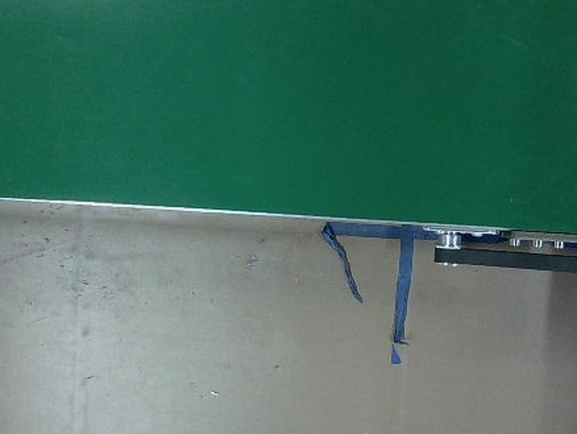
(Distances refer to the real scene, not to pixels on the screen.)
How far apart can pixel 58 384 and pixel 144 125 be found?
0.226 m

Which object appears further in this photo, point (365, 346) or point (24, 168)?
point (365, 346)

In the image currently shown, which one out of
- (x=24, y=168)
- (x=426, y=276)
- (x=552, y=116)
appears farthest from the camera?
(x=426, y=276)

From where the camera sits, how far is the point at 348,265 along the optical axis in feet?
1.533

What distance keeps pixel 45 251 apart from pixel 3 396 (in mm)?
121

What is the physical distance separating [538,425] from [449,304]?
11.8 centimetres

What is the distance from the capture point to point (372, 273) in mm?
466

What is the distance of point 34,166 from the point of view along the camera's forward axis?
1.345 feet

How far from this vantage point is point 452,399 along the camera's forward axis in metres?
0.461

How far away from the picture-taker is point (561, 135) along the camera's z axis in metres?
0.385

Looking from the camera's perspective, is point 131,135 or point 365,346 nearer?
point 131,135

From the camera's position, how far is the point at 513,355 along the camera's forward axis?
45.7cm

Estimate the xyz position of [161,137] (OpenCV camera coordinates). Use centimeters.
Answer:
(-8.2, -5.1, 40.5)

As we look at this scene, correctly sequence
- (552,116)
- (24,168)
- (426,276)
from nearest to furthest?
(552,116), (24,168), (426,276)

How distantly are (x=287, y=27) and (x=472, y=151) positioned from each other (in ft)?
0.468

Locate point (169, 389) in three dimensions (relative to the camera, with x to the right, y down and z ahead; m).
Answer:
(-0.094, 0.136, 0.479)

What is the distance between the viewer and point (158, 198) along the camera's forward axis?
0.403 metres

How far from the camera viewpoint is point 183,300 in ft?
1.568

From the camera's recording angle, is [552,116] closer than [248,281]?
Yes

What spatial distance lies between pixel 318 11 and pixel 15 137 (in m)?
0.213

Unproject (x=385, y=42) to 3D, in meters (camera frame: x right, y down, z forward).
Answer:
(0.062, -0.111, 0.393)

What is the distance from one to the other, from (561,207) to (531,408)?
171 mm

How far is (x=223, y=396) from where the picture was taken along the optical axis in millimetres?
476
